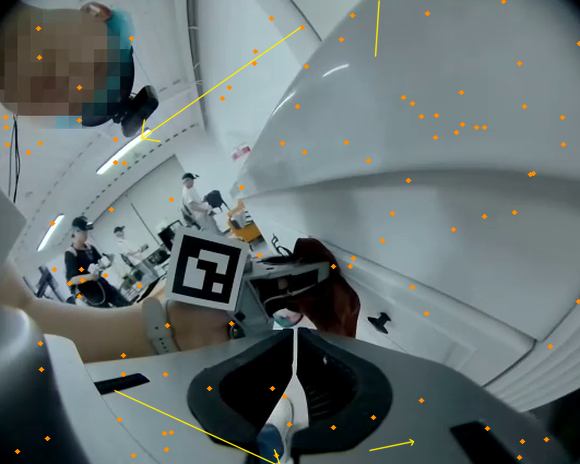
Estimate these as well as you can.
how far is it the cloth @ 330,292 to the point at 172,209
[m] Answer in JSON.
{"answer_m": 4.98}
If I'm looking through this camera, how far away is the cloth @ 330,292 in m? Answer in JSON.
{"answer_m": 0.21}
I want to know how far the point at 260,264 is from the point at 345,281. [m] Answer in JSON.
{"answer_m": 0.11}
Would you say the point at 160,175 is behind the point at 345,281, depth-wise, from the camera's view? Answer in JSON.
{"answer": true}
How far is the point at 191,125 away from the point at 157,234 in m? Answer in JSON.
{"answer_m": 3.01}
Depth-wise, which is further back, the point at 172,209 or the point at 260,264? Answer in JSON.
{"answer": "point at 172,209"}
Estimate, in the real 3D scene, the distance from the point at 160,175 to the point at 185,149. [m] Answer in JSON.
{"answer_m": 0.96}
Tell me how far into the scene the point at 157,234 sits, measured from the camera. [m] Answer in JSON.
{"answer_m": 3.83}
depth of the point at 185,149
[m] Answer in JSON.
{"answer_m": 3.76}
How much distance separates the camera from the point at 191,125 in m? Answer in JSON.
{"answer_m": 3.65}
